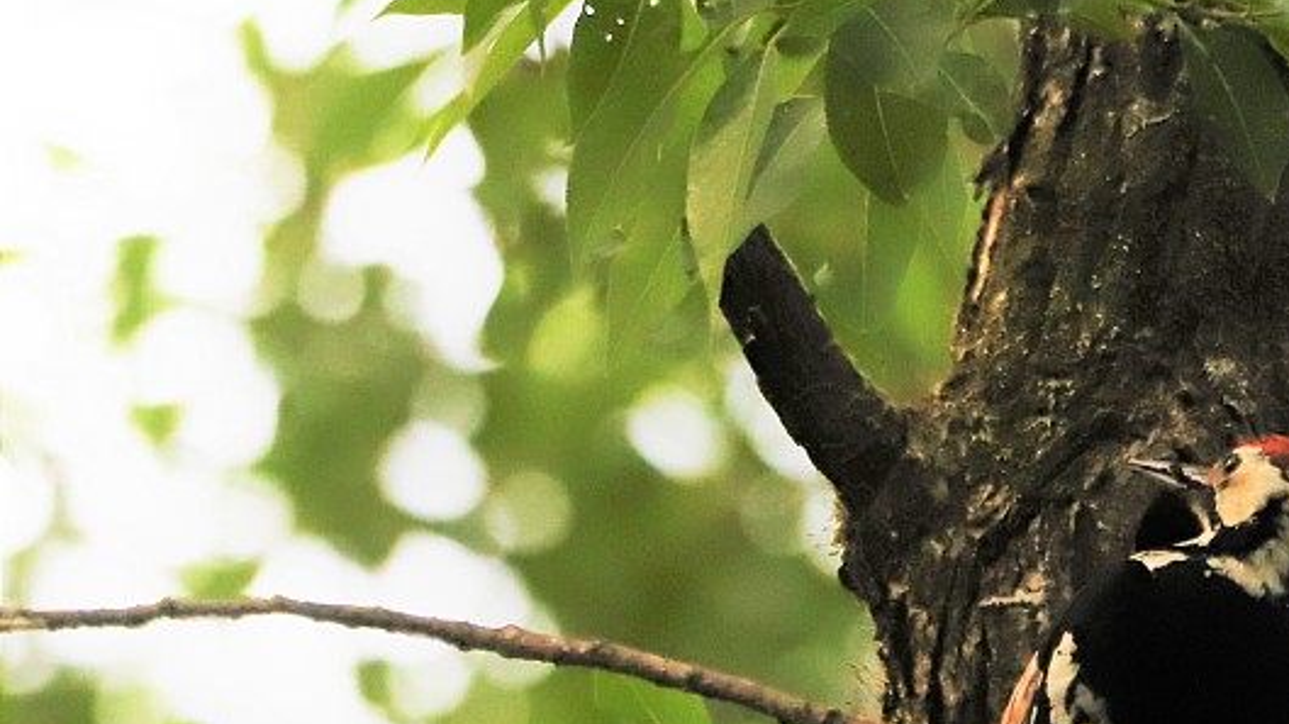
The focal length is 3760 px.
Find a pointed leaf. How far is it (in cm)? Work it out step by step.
Location: (729, 159)
Edges: (705, 286), (761, 47)
Span in pixels = √((761 − 705)² + (286 − 47)²) = 245 px
True span ≈ 6.4 cm
Depth = focal length × true span / span in pixels = 3760 × 6.4 / 245 = 98.2 cm
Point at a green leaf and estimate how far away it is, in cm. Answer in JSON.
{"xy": [634, 108], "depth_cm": 102.2}
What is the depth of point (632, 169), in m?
1.03
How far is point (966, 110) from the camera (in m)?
0.99
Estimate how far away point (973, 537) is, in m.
1.14
